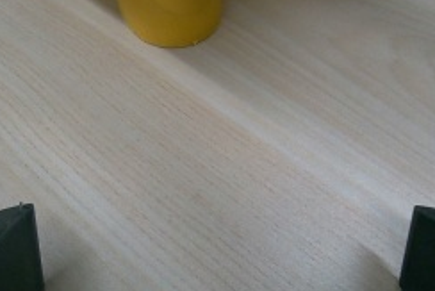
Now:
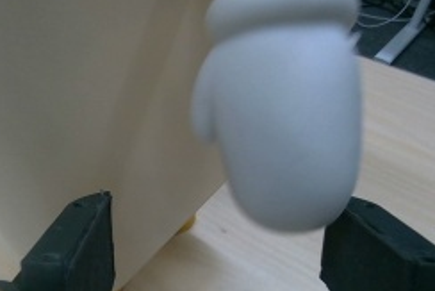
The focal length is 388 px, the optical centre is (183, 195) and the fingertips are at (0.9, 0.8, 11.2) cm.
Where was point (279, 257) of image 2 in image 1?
out of view
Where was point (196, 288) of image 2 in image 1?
[355, 34]
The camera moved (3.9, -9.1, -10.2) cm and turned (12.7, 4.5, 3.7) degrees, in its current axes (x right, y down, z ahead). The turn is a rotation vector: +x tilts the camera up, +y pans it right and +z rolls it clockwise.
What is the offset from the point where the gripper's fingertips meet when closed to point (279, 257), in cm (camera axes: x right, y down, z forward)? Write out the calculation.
In image 1: out of view, so can't triangulate
Depth ≈ 27.2 cm
Right of the camera = (x − centre x) × depth ÷ focal length = (279 − 183) × 27.2 ÷ 388 = 6.7 cm
Down from the camera = (y − centre y) × depth ÷ focal length = (257 − 195) × 27.2 ÷ 388 = 4.3 cm
From the fingertips = (right, down, depth) − fingertips = (6.7, 4.3, 27.2) − (0.9, 0.8, 11.2) = (5.8, 3.5, 16.0) cm
Would closing now pinch that exact spot? no
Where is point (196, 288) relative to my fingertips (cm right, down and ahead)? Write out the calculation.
In image 1: (355, 34)
Lens distortion: small
Without the rotation = (355, 34) rotated by (-12.7, -4.5, -3.7) degrees = (303, 122)
Shift in y = 122 − 288 = -166 px
Pixels from centre = 122 − 195 = -73 px
Depth = (focal length × move down − pixels from centre × move ahead) ÷ shift = (388 × (-9.1) − (-73) × (-10.2)) ÷ (-166) = (-3530.8 − 744.6) ÷ (-166) = -4275.4 ÷ (-166) = 25.8 cm
Right of the camera = (x − centre x) × depth ÷ focal length = (196 − 183) × 25.8 ÷ 388 = 0.9 cm
Down from the camera = (y − centre y) × depth ÷ focal length = (288 − 195) × 25.8 ÷ 388 = 6.2 cm
From the fingertips = (right, down, depth) − fingertips = (0.9, 6.2, 25.8) − (0.9, 0.8, 11.2) = (0.0, 5.4, 14.6) cm
Would closing now pinch that exact spot? no
